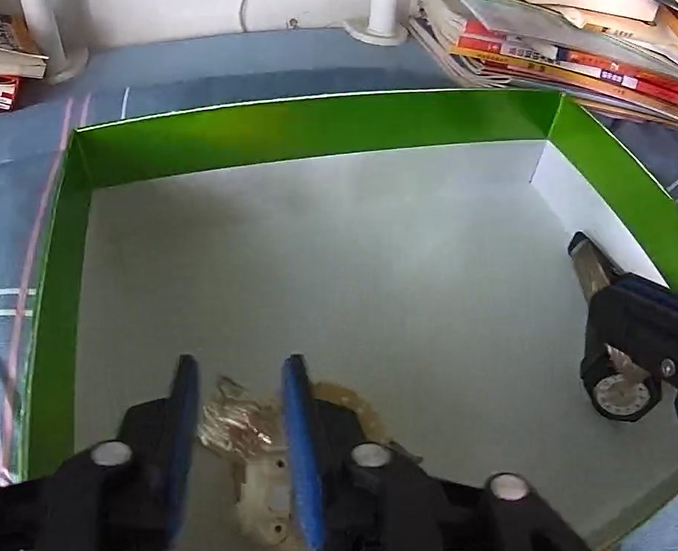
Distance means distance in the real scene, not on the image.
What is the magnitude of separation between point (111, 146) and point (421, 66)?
0.324 metres

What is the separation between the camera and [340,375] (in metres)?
0.191

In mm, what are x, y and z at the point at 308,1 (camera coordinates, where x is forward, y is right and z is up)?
(457, -21, 310)

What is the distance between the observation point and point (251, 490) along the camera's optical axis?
121 millimetres

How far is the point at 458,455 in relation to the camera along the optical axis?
0.174 m

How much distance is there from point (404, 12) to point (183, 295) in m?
0.401

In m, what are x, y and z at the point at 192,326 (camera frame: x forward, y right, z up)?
(0.197, -0.065, -0.023)

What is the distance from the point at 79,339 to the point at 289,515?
0.095 m

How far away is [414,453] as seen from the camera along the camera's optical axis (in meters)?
0.173

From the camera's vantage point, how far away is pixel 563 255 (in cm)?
25.3

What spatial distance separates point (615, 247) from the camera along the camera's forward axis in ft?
0.753

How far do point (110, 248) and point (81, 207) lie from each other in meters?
0.029

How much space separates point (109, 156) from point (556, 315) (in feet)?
0.773

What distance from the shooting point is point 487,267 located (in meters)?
0.240

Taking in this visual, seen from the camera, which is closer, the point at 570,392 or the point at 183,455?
the point at 183,455

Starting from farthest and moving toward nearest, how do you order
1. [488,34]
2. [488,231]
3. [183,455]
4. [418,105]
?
[488,34] > [488,231] > [418,105] > [183,455]

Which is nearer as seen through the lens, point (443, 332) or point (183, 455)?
point (183, 455)

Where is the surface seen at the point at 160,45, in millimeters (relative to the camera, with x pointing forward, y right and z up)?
(409, -176, 241)

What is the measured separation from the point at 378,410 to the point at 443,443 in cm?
3.1

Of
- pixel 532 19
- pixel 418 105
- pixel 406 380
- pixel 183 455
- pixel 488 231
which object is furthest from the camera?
pixel 532 19

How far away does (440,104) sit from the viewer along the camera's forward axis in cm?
22.1

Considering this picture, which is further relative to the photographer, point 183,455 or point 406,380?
point 406,380

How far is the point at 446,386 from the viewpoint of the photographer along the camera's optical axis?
7.63 inches
